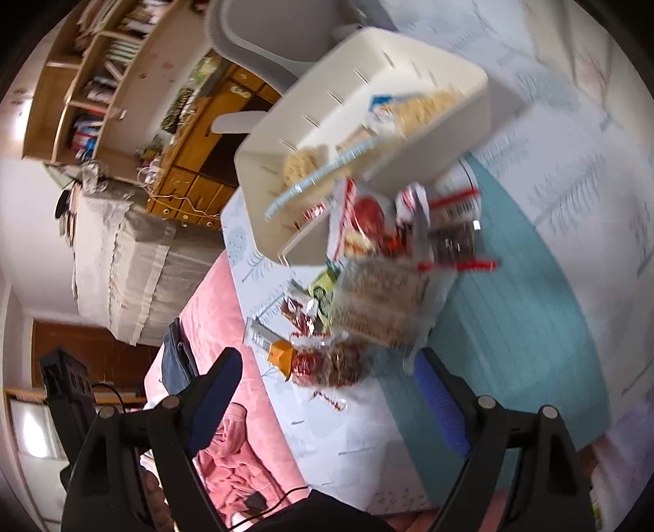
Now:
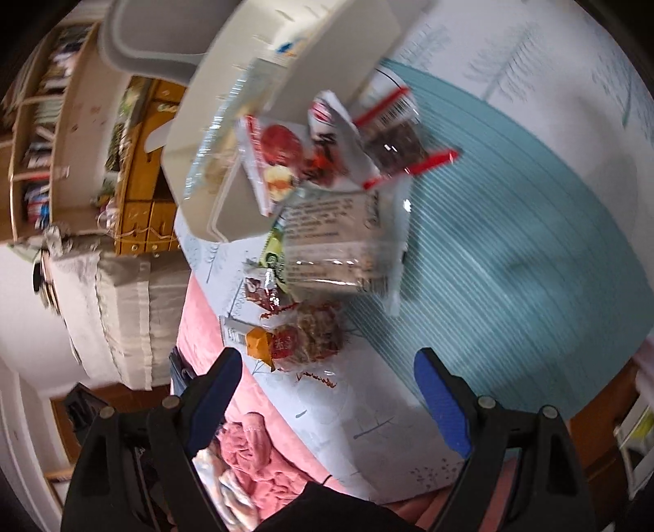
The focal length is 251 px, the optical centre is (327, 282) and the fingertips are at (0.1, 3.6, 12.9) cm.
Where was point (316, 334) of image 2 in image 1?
[341, 366]
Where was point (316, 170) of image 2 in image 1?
[390, 248]
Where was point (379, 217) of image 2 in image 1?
[423, 298]
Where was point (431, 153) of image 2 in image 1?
[478, 258]
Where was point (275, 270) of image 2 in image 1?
[320, 303]
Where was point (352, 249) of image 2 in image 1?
[394, 316]
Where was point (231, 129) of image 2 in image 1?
[330, 183]
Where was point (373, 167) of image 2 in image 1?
[430, 254]
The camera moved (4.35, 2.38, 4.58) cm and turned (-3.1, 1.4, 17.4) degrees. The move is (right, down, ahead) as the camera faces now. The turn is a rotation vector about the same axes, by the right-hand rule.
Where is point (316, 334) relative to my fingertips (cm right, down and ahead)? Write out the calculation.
In image 1: (341, 366)
Lens distortion: small
With the camera's turn undone = (341, 366) rotated by (3.1, -1.4, -17.4) degrees = (357, 344)
Disparity in x = 357 - 316 = 41 px
Pixels from centre = 357 - 327 = 30 px
Depth = (focal length * move right - pixels from centre * move ahead) / disparity = (251 * 4.35 - 30 * 4.58) / 41 = (1091.85 - 137.4) / 41 = 954.45 / 41 = 23.3 cm
Right of the camera = (x - centre x) * depth / focal length = (316 - 327) * 23.3 / 251 = -1.0 cm
Down from the camera = (y - centre y) * depth / focal length = (334 - 282) * 23.3 / 251 = 4.8 cm
Offset = (right, down, depth) - fingertips = (-1.0, 4.8, 23.3) - (0.1, 3.6, 12.9) = (-1.1, 1.2, 10.4) cm
If I closed now, would that point be between the fingertips? no
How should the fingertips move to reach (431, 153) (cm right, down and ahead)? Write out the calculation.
In image 1: (478, 258)
Lens distortion: too large to triangulate
Estimated depth ≈ 16.5 cm
Right of the camera ≈ 8.1 cm
Down from the camera ≈ -10.0 cm
Offset = (right, down, depth) - fingertips = (8.1, -10.0, 16.5) - (0.1, 3.6, 12.9) = (8.0, -13.6, 3.6) cm
If I closed now, would that point be between the fingertips? no
